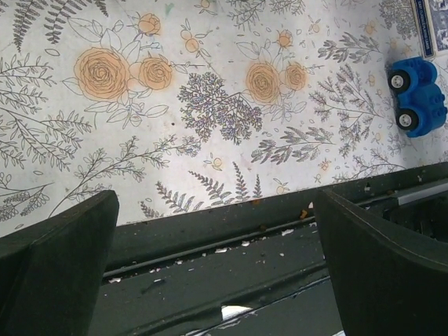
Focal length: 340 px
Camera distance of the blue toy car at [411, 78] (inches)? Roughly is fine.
15 inches
